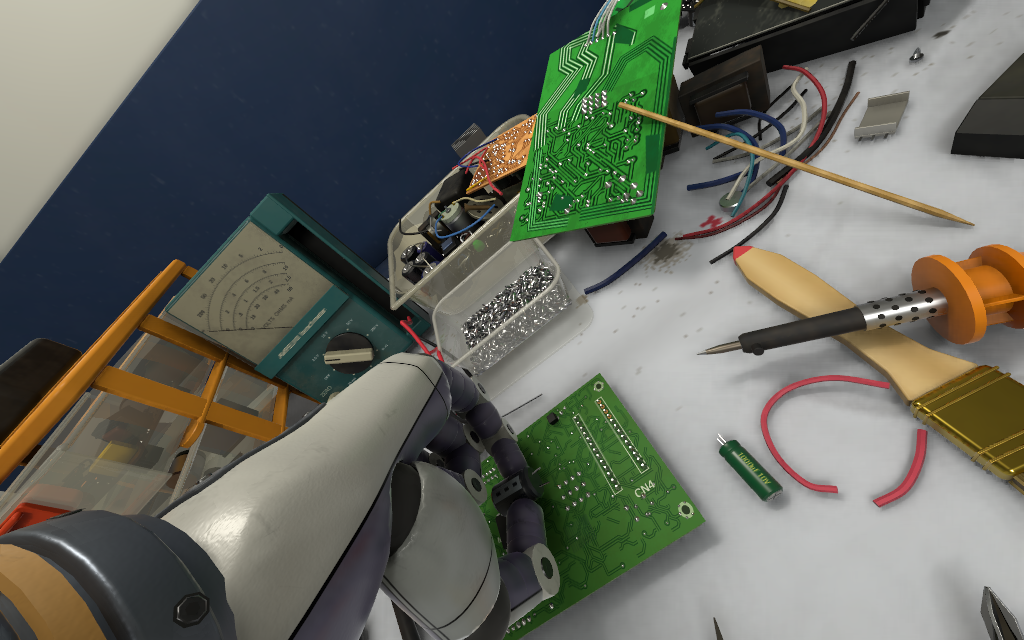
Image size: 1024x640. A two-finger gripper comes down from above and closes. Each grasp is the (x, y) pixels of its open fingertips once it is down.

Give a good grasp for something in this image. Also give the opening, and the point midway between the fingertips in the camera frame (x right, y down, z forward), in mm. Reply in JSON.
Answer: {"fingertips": [[807, 314], [826, 380]], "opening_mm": 33, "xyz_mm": [131, 11, 154]}

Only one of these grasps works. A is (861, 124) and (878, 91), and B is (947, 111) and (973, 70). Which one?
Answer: A

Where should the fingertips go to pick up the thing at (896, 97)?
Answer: [[881, 120], [894, 89]]

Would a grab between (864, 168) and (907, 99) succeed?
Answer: No

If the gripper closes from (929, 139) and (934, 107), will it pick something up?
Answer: No

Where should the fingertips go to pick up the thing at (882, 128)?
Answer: [[865, 151], [879, 118]]

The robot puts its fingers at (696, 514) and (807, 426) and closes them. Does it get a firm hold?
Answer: Yes

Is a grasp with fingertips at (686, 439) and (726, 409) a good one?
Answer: No

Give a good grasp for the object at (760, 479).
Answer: [[717, 494], [784, 448]]

